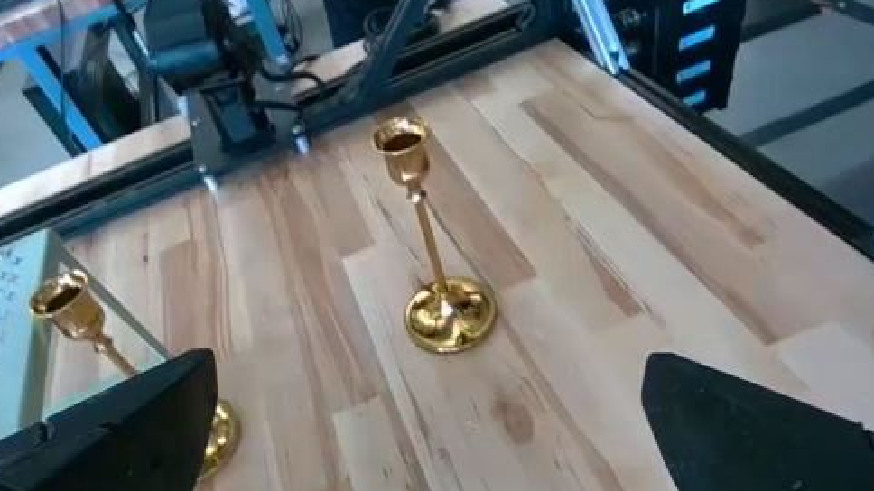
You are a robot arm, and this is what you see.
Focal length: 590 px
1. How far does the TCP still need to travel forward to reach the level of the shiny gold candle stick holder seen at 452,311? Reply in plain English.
296 millimeters or so.
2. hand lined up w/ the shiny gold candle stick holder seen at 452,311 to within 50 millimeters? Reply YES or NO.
NO.
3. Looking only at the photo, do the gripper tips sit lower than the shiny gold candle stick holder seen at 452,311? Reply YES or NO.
YES.
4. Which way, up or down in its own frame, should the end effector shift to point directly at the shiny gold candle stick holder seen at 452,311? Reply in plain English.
Shift down.
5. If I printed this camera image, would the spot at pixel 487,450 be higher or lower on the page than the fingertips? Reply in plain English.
The spot at pixel 487,450 is lower in the camera image.
